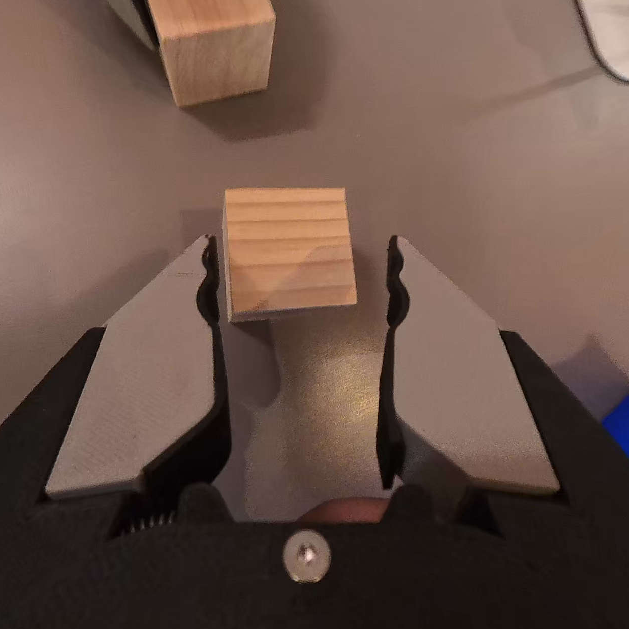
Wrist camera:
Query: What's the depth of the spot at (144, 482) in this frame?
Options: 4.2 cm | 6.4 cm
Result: 6.4 cm
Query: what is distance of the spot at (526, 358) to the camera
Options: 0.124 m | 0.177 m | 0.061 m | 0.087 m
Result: 0.087 m
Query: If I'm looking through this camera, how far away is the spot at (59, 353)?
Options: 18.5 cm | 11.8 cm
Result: 18.5 cm
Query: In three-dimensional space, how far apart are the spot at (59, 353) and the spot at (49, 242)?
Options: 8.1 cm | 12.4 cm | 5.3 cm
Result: 5.3 cm
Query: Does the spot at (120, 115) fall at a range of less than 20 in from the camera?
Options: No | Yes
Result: Yes
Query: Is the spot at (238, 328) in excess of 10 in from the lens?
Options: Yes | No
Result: No
